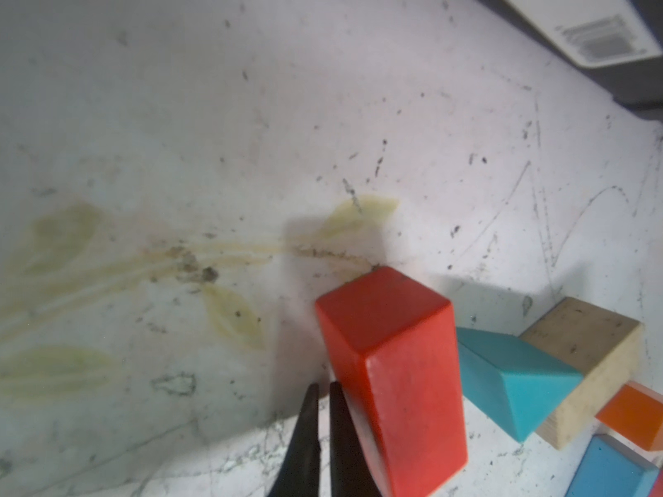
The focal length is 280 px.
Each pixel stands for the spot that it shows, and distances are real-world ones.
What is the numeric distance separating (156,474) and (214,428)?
19 mm

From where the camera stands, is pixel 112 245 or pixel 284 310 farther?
pixel 284 310

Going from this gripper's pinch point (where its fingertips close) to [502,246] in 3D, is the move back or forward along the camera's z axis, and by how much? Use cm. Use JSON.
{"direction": "forward", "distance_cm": 2.5}

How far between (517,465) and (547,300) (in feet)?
0.344

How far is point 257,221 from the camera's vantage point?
0.250 ft

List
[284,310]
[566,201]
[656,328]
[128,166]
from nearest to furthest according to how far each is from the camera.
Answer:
[128,166] < [284,310] < [566,201] < [656,328]

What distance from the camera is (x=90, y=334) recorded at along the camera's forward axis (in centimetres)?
6.6

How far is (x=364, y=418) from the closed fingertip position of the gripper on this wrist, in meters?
0.021

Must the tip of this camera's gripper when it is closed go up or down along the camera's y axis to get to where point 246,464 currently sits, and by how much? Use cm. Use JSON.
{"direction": "down", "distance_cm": 1.9}

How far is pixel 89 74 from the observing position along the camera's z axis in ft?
0.181

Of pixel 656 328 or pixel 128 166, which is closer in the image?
pixel 128 166

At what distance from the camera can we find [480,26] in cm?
9.1

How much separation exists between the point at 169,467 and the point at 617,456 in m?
0.291

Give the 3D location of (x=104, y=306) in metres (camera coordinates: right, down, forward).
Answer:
(-0.055, 0.013, 0.066)

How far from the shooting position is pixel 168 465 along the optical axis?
83 millimetres

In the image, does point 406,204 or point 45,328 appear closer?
point 45,328

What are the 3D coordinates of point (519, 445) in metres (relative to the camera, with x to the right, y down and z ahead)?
(0.113, 0.111, 0.172)

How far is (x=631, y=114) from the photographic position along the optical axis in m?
0.138

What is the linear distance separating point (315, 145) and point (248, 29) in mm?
29

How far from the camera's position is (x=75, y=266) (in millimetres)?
62

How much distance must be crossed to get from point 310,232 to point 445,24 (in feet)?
0.240

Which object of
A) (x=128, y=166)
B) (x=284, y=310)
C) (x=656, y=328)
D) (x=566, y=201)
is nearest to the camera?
(x=128, y=166)

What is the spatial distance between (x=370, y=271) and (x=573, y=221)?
0.378 ft

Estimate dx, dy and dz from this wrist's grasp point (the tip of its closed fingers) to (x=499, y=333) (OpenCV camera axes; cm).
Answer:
(8.1, -1.1, 3.8)

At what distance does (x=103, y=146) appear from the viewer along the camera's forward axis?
0.059m

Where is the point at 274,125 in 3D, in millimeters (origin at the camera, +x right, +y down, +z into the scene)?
(-15, -30, 72)

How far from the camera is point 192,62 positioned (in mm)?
62
